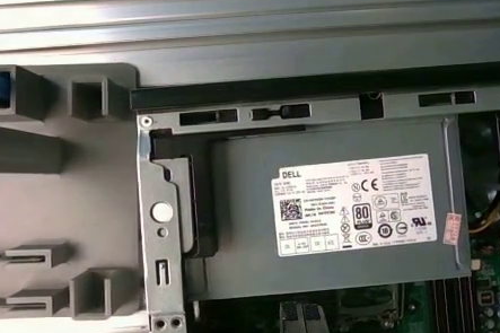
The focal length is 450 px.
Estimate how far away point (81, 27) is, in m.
0.379
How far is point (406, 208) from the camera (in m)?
0.217
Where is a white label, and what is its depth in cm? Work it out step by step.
Location: (373, 202)
Edges: (274, 212), (431, 198)
Size in the image = sqrt((431 - 274)**2 + (212 - 198)**2) = 158 px
Actual size ~ 7.7 cm
Depth = focal length * actual size / size in the image = 450 * 7.7 / 158 = 21.9 cm
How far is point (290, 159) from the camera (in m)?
0.217
